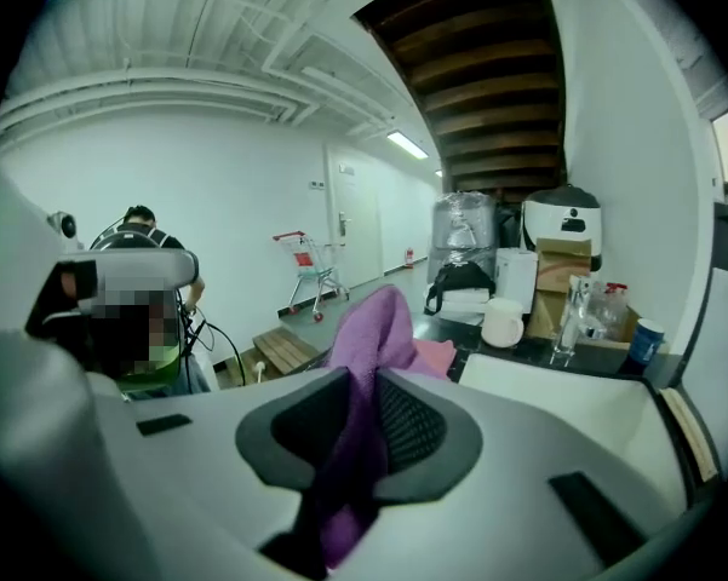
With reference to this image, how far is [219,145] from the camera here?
3.798 feet

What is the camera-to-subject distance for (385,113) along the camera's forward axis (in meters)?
1.677

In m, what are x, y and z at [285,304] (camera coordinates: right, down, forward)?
(-0.907, 0.167, 2.025)

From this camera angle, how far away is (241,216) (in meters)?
1.507

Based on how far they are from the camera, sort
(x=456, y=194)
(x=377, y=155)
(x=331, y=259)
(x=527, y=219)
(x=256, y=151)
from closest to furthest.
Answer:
(x=527, y=219) → (x=456, y=194) → (x=256, y=151) → (x=331, y=259) → (x=377, y=155)

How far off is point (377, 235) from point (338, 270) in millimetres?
1050

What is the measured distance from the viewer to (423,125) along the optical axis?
7.074 ft

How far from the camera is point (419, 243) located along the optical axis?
14.297 feet

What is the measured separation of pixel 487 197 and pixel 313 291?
2074mm

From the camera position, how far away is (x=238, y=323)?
1.639m

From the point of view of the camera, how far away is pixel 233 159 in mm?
1297

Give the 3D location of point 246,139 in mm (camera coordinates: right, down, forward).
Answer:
(-1196, -1510, 1320)

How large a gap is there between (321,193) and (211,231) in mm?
1380

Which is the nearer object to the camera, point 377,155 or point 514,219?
point 514,219

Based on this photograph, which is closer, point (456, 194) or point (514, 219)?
point (456, 194)

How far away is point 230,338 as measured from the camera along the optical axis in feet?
5.228

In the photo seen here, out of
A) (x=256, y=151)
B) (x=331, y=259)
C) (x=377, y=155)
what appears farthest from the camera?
(x=377, y=155)

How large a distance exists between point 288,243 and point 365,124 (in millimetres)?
1899

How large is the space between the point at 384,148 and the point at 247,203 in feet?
9.124

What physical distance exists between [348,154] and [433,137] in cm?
140.1

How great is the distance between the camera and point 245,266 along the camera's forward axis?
1.628 metres

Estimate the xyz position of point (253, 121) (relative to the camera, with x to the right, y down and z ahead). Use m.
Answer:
(-1.165, -1.757, 1.300)

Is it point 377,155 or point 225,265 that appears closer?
point 225,265
